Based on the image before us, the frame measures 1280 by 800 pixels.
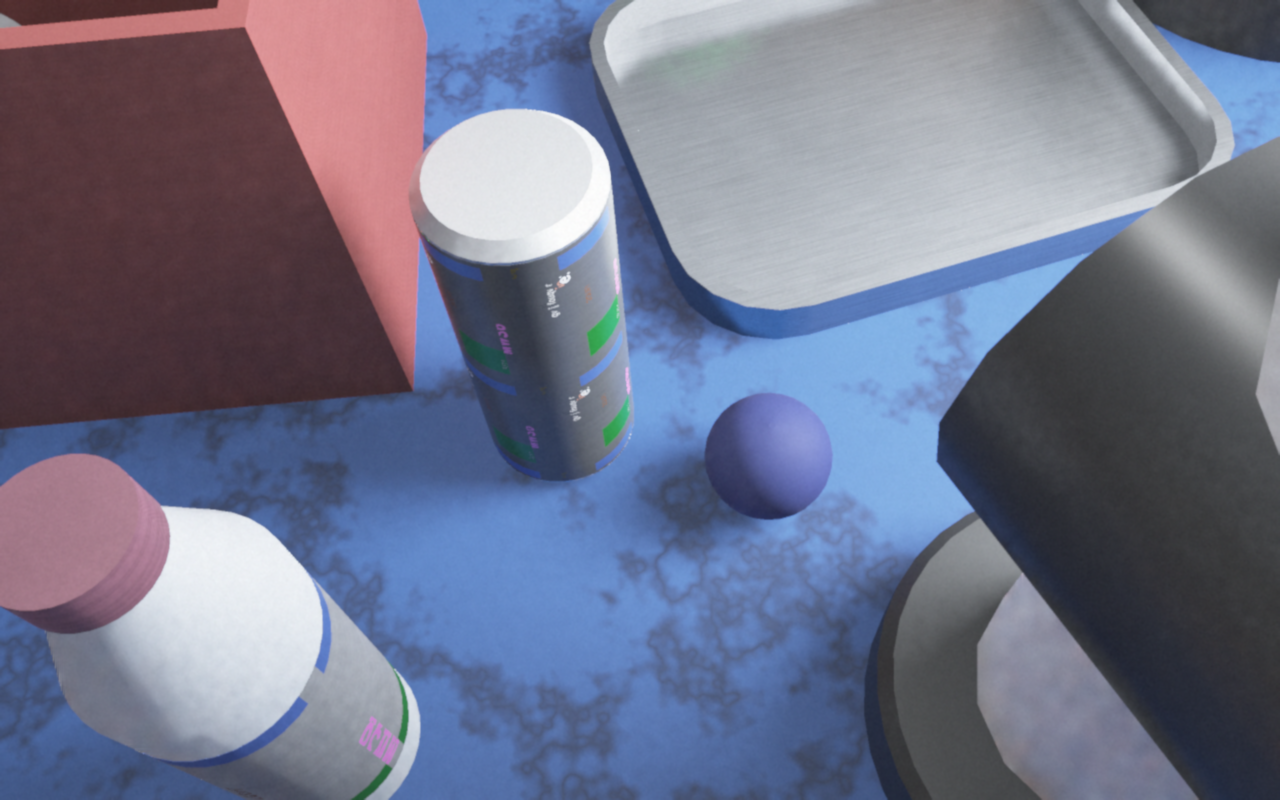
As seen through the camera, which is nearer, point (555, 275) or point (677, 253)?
point (555, 275)

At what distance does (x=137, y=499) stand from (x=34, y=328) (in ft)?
0.635

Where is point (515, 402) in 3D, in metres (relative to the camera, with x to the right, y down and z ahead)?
(-0.038, 0.001, 0.317)

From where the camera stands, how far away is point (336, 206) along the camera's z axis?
30.9 centimetres

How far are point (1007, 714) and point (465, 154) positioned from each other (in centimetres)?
20.4

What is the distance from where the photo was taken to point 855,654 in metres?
0.333

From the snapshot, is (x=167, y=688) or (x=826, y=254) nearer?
(x=167, y=688)

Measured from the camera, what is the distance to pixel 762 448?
326mm

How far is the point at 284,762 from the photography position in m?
0.248

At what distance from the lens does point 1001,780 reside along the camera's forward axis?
279mm

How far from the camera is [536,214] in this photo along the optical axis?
25.8cm

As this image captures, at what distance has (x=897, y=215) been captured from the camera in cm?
42.0

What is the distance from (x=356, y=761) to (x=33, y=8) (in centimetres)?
37.5

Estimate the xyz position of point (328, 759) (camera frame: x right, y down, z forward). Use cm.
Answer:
(-8.0, 9.3, 26.5)

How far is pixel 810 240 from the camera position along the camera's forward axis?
1.362 ft

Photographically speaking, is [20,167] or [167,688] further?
[20,167]

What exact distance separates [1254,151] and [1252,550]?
67 mm
